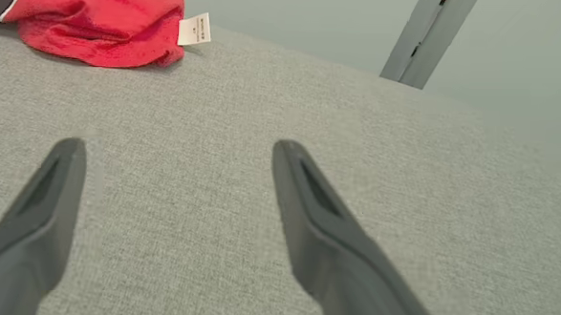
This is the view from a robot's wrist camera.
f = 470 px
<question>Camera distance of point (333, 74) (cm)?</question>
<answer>Looks like 47.0 cm.</answer>
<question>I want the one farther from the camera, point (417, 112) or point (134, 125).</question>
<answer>Point (417, 112) lies farther out.</answer>
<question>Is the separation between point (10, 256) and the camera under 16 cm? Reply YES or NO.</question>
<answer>YES.</answer>
